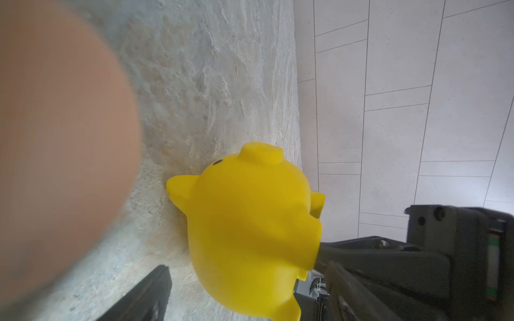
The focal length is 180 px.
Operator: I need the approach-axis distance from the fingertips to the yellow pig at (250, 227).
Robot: About 1.4 cm
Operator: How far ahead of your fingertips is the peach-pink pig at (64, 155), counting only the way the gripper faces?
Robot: About 1.6 cm
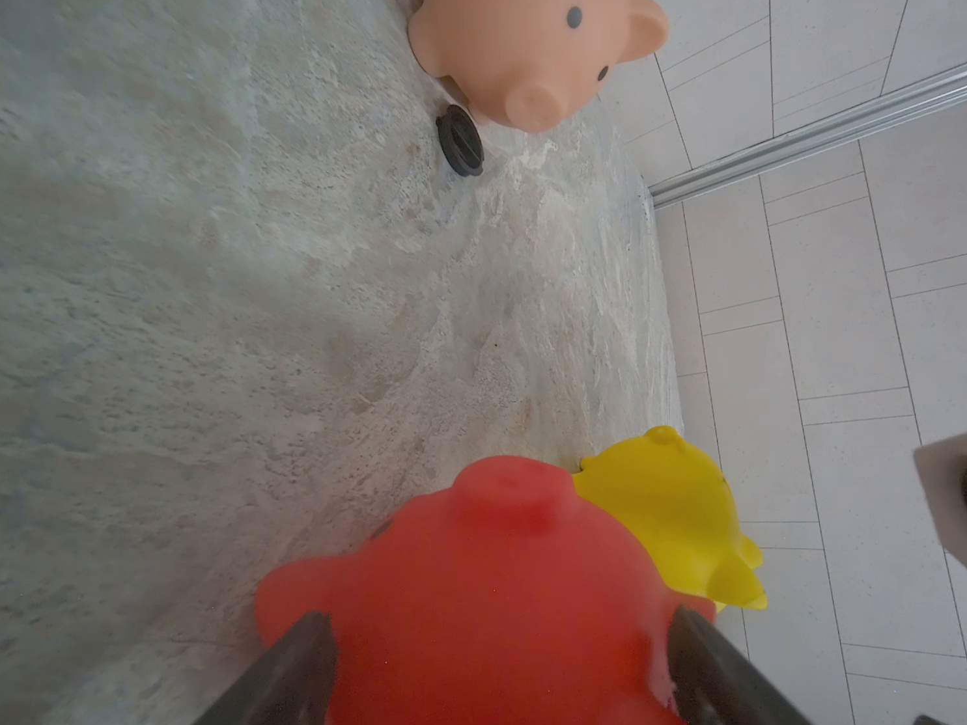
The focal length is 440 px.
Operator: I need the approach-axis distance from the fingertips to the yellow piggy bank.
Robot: About 13.8 cm
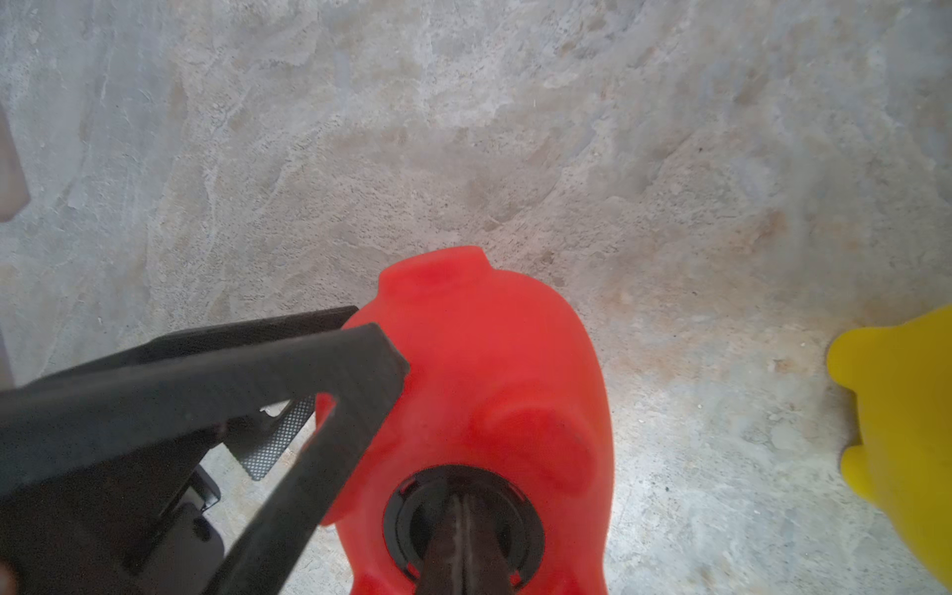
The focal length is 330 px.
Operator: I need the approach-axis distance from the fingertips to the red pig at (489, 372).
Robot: About 0.7 cm
